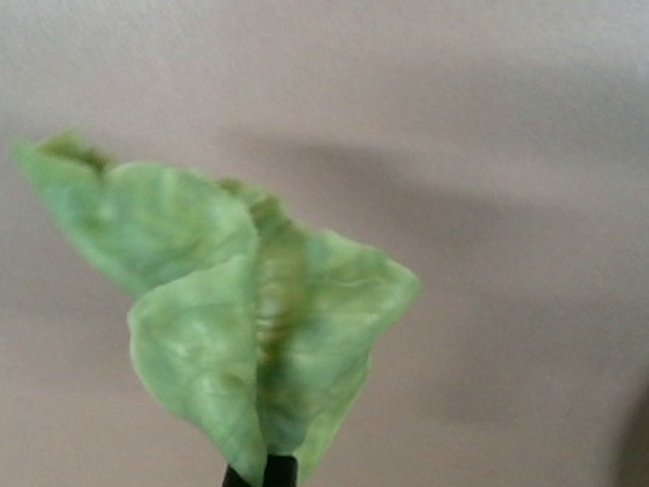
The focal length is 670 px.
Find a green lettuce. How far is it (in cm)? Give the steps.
Pixel: (257, 316)
Edges: (53, 215), (357, 391)
Size in pixels = √((357 - 53)² + (391 - 215)²) = 351 px
Physical size ≈ 8.2 cm
Depth = focal length × physical size / size in pixels = 670 × 8.2 / 351 = 15.7 cm
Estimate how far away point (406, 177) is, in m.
0.279
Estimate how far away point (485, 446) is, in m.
0.322
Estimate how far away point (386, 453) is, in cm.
32.5
